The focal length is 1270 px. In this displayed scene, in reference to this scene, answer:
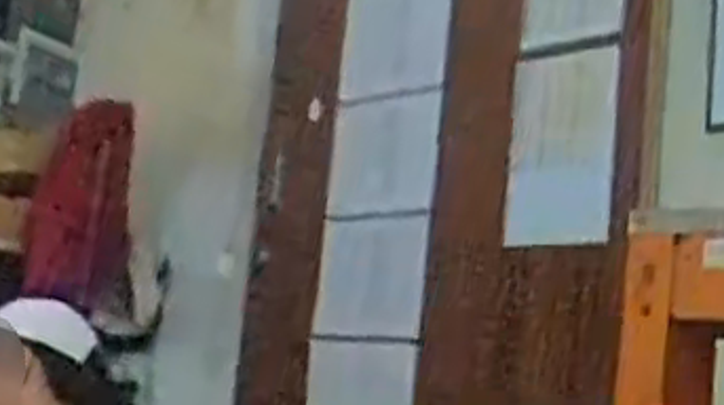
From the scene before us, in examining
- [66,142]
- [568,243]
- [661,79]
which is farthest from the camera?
[66,142]

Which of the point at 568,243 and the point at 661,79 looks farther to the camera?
the point at 568,243

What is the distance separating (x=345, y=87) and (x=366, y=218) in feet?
0.924

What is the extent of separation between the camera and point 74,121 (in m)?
2.845

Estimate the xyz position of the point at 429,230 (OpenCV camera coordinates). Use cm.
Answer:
(11.1, 4.7, 207.5)

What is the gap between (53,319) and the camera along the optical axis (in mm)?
2029

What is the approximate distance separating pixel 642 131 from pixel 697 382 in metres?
0.993

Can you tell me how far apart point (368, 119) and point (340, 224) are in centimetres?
21.8

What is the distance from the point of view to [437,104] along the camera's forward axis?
1.885 metres

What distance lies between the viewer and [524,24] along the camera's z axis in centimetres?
198.9

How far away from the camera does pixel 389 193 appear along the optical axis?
207.8 cm

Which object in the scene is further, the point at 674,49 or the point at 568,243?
the point at 568,243

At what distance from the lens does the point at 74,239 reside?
115.13 inches

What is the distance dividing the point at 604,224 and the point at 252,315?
1.803 ft

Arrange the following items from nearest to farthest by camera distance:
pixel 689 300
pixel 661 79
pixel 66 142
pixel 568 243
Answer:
pixel 689 300 → pixel 661 79 → pixel 568 243 → pixel 66 142

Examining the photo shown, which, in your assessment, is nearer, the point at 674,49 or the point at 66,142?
the point at 674,49

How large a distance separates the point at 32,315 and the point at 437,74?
2.403 ft

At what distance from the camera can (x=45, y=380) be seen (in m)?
2.086

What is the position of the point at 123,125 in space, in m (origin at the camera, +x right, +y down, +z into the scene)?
(-0.541, -0.175, 2.912)

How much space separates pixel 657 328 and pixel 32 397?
4.973 ft

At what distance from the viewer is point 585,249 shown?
1.927 metres

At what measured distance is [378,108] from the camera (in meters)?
2.006

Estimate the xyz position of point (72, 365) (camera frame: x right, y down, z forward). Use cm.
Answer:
(-46.8, 26.5, 208.5)
